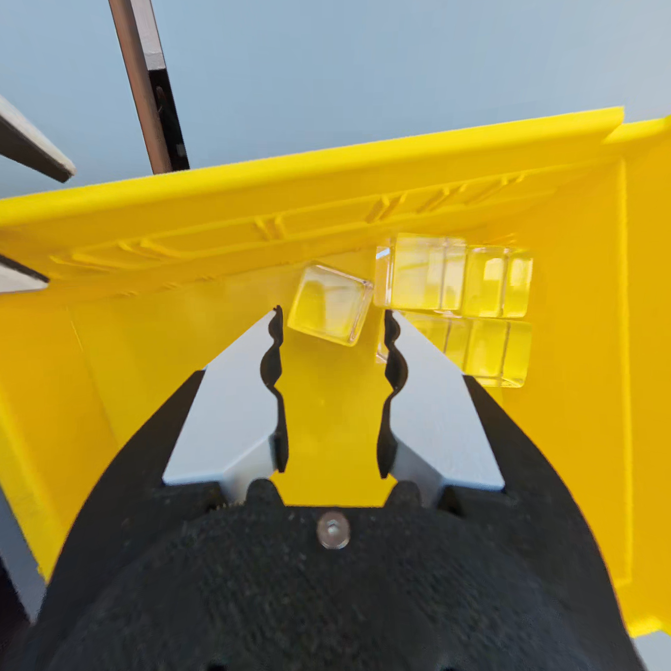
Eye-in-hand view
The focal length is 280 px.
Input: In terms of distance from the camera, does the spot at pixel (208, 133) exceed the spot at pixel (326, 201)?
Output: yes
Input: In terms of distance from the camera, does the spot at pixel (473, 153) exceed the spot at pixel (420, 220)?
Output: no
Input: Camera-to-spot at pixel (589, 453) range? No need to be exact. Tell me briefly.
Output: 15 cm from the camera.
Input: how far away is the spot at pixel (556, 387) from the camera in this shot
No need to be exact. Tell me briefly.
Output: Roughly 16 cm.
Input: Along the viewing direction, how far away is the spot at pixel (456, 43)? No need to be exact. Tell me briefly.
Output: It's roughly 17 cm from the lens.
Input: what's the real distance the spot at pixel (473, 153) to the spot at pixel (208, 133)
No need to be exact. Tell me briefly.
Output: That's roughly 15 cm.
